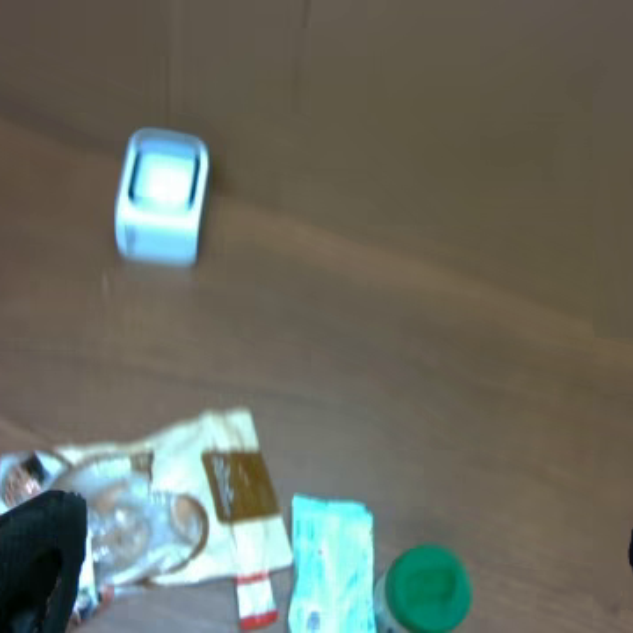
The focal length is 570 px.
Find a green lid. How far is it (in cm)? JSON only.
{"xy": [428, 579], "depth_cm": 45.5}
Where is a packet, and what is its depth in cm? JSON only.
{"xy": [185, 528], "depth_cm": 49.5}
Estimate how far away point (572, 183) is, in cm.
63.3
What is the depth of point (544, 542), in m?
0.580
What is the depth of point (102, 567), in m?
0.464
